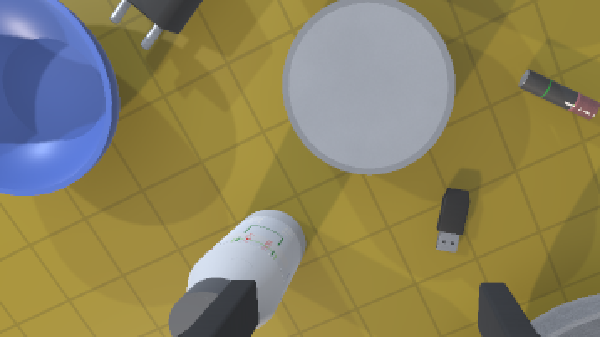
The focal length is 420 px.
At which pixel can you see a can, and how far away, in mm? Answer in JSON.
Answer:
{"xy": [369, 84], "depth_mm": 202}

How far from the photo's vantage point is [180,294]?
0.282m

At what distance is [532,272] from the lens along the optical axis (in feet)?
0.766

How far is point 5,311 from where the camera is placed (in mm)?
308

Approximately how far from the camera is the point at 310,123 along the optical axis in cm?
21.1

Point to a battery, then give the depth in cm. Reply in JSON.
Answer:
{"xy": [558, 94], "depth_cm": 20.6}

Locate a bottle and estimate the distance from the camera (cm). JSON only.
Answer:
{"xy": [245, 257], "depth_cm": 19.2}

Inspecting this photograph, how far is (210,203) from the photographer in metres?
0.267
